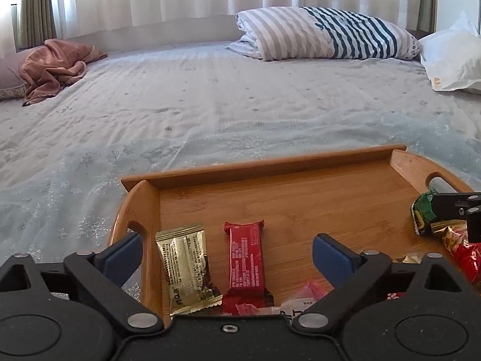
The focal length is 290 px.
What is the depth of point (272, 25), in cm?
104.2
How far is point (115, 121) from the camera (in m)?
0.53
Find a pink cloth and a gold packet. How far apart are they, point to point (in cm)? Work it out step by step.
Pink cloth: pixel (56, 70), depth ≈ 82.6 cm
Gold packet: pixel (187, 267), depth ≈ 20.9 cm
Offset across the image ≈ 68.7 cm
Depth offset = 82.6 − 20.9 = 61.7 cm
Total distance = √(offset across the image² + depth offset²) = √(68.7² + 61.7²) = 92.3 cm
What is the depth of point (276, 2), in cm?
137.7
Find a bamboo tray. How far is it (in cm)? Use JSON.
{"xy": [271, 169], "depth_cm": 33.5}
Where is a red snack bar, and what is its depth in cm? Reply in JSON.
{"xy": [245, 259], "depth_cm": 21.5}
